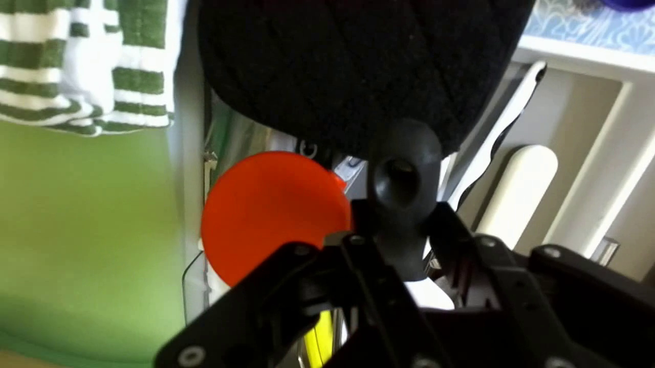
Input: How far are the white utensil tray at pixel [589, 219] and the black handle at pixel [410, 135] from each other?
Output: 177 millimeters
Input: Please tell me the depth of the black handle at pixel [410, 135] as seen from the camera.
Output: 150 millimeters
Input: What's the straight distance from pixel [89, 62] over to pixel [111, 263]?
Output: 234 millimeters
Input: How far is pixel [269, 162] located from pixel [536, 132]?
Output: 181 millimeters
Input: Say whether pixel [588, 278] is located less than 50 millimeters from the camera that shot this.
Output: no
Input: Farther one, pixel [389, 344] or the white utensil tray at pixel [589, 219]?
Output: the white utensil tray at pixel [589, 219]
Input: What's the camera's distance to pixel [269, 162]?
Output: 192 millimeters
